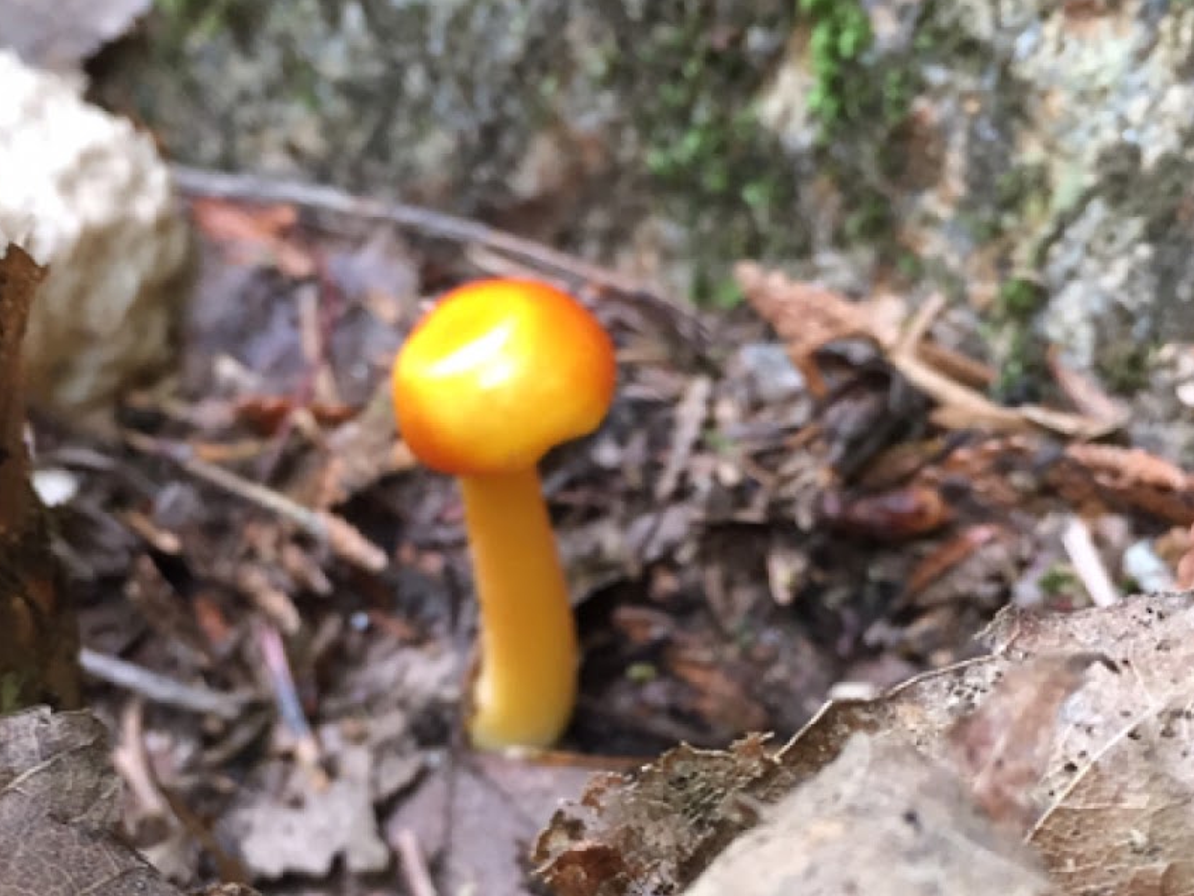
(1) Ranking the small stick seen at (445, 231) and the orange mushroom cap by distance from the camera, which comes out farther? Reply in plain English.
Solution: The small stick is the farther one.
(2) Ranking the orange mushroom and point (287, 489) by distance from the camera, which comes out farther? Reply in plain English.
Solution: Point (287, 489) is the farther one.
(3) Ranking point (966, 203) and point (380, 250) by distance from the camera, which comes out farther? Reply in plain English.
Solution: Point (380, 250) is the farther one.
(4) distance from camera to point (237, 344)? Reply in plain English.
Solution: 20.4 cm.
